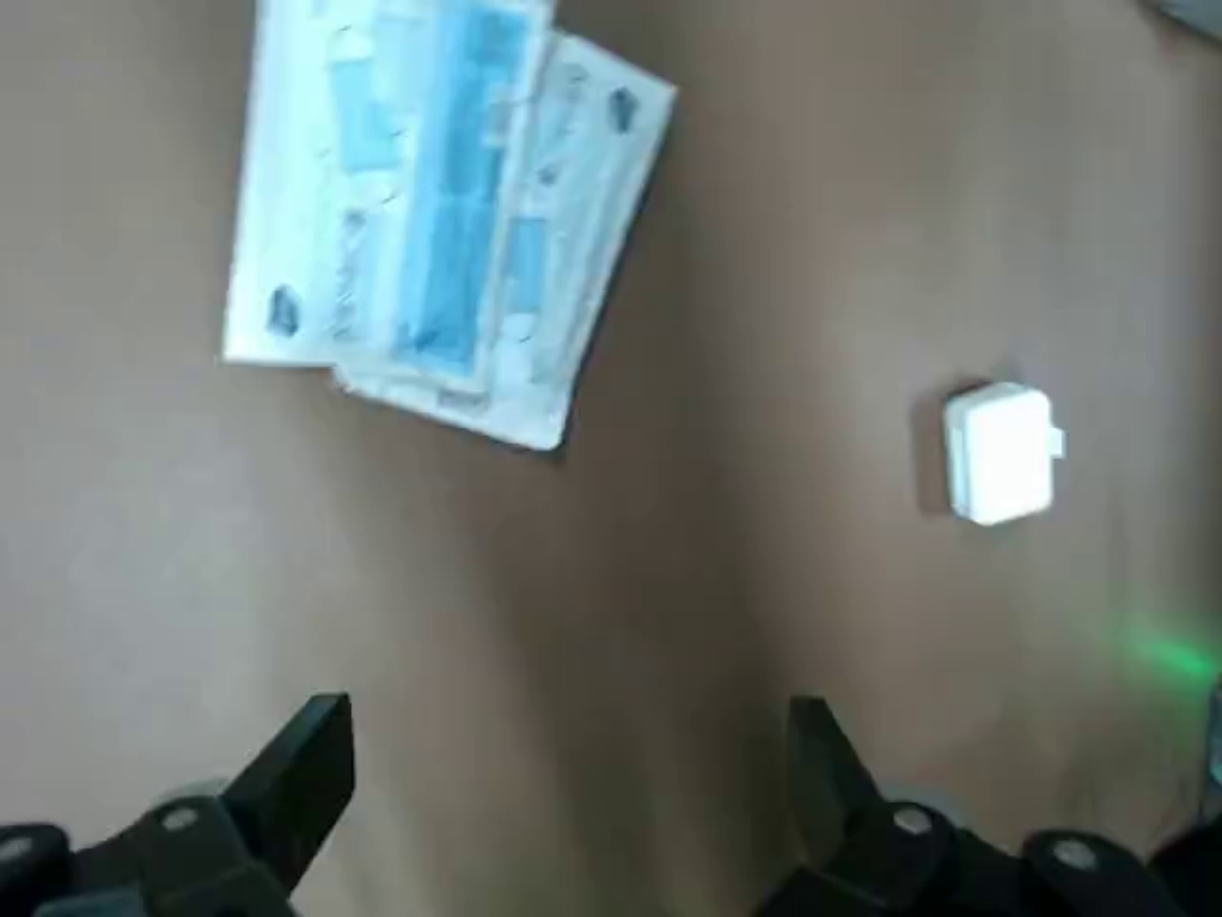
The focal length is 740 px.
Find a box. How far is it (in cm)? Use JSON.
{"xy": [997, 451], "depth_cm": 60.1}
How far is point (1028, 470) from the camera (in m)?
0.611
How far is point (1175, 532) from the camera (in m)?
0.782
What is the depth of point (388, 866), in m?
0.533
